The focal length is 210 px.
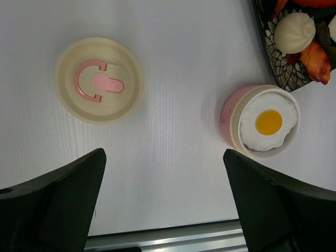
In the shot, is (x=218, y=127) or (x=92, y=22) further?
(x=218, y=127)

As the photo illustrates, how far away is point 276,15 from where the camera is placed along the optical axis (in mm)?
308

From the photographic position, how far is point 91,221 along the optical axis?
0.331 metres

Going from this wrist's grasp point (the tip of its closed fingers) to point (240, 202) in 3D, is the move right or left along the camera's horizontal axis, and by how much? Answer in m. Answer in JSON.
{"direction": "right", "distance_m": 0.044}

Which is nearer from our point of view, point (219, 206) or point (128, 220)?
point (128, 220)

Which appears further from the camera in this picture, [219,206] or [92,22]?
[219,206]

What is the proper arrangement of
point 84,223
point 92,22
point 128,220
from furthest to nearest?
point 128,220 → point 92,22 → point 84,223

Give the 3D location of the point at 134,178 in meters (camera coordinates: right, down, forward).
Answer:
(-0.055, 0.082, 0.331)

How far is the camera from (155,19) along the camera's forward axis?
286 mm

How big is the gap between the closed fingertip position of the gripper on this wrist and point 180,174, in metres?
0.208

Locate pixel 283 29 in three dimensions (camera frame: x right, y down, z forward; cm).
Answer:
(17.1, -14.7, 30.2)

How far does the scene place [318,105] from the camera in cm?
38.1

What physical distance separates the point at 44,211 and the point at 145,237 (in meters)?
0.325

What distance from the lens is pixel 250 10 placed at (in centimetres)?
31.3

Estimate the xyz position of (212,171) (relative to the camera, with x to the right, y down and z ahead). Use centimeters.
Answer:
(7.6, 7.6, 36.0)

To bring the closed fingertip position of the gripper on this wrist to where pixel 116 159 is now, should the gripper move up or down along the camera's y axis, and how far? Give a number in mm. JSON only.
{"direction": "down", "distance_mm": 29}

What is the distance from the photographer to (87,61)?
0.866 ft

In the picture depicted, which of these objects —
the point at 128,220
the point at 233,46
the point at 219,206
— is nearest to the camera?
the point at 233,46

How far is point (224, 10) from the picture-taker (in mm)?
305

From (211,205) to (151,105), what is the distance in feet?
0.704

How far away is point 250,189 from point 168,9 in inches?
10.77

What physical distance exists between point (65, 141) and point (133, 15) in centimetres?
20.2

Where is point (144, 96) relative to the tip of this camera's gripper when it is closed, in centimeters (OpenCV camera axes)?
(-3.5, -6.6, 15.7)

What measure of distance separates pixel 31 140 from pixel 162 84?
203 mm

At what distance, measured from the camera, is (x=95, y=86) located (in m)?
0.272

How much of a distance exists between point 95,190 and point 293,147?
15.33 inches

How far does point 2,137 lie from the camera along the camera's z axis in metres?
0.275
